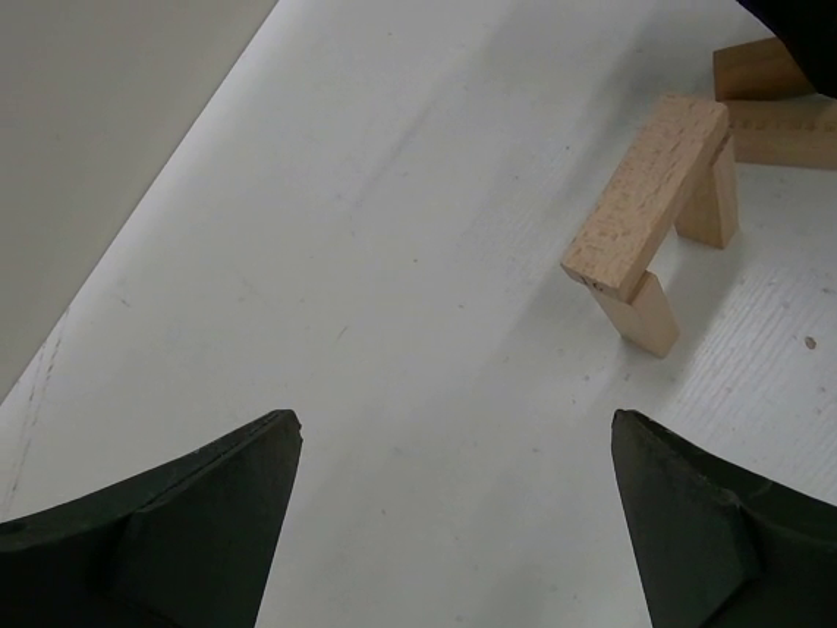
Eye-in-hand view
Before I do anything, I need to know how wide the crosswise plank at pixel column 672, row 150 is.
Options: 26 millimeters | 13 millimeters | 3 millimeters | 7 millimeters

26 millimeters

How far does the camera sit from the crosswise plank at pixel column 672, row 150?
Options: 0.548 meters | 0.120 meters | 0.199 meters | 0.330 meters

0.199 meters

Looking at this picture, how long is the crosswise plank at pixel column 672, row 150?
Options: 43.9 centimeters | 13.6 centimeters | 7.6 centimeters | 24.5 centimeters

7.6 centimeters

